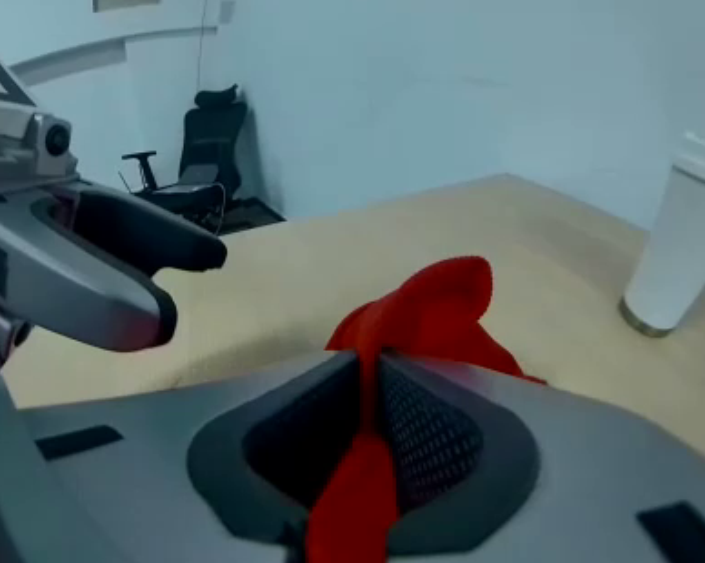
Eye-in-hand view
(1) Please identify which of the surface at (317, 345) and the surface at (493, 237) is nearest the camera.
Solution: the surface at (317, 345)
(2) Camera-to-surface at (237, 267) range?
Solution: about 13.2 inches
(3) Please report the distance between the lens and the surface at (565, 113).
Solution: about 16.1 inches
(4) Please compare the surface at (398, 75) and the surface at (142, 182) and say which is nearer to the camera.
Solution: the surface at (398, 75)
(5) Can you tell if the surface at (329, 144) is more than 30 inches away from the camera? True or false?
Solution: true
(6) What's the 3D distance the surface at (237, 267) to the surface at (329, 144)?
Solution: about 37.1 inches
